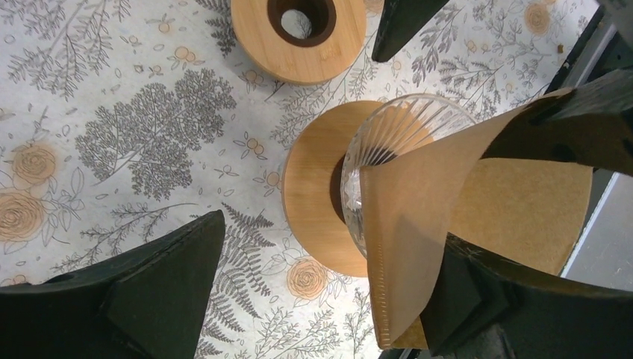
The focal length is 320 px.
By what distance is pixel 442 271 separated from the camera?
104 mm

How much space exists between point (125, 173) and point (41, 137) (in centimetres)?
6.4

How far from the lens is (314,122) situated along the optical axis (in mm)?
207

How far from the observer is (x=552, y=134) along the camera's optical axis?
97 millimetres

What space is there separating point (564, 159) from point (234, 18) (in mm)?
251

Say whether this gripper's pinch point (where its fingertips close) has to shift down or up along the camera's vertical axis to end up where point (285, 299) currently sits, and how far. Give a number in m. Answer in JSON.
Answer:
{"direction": "down", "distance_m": 0.090}

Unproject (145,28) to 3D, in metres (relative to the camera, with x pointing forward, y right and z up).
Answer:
(0.263, -0.143, 0.127)

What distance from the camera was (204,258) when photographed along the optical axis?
12.4 centimetres

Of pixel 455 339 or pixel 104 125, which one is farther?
pixel 104 125

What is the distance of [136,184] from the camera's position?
262mm

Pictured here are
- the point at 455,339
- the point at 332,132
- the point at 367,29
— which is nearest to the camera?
the point at 455,339

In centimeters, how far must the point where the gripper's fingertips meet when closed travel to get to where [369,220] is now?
3.4

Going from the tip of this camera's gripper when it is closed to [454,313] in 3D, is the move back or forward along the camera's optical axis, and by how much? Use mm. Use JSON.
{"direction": "back", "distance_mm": 54}

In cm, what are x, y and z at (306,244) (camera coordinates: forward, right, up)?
(20.5, -0.7, -3.9)

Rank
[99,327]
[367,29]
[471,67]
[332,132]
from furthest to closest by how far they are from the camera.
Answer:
1. [471,67]
2. [367,29]
3. [332,132]
4. [99,327]

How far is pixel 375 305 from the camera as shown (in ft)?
0.43

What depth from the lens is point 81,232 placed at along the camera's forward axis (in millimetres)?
251

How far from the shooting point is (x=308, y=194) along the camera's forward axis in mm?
206

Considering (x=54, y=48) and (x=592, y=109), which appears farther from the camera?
(x=54, y=48)

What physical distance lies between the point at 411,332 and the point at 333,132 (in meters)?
0.13

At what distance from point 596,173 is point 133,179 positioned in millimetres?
532

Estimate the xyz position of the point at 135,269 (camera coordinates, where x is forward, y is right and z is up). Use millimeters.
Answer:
(81, -47, -22)

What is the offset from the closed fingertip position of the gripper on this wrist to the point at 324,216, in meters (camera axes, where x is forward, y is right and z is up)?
(0.059, 0.006, -0.003)

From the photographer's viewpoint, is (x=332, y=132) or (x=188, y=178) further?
(x=188, y=178)

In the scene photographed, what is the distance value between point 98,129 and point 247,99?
122 mm

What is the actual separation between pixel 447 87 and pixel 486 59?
0.212 ft

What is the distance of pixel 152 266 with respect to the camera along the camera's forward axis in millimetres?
86
